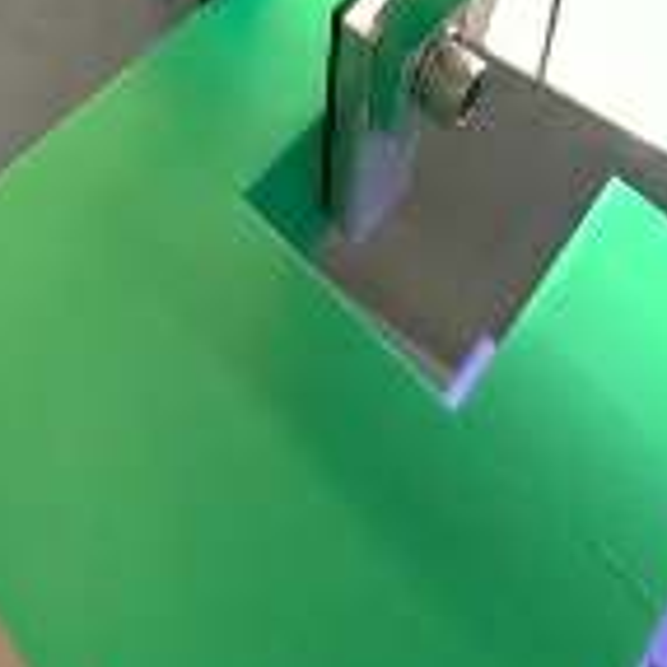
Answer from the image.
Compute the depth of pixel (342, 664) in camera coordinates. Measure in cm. 8.4
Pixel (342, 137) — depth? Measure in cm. 12.4
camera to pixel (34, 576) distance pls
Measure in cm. 8.4
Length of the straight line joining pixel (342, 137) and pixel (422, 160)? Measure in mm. 379
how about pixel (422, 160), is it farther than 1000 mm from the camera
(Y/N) N
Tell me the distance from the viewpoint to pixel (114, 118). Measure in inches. 4.5
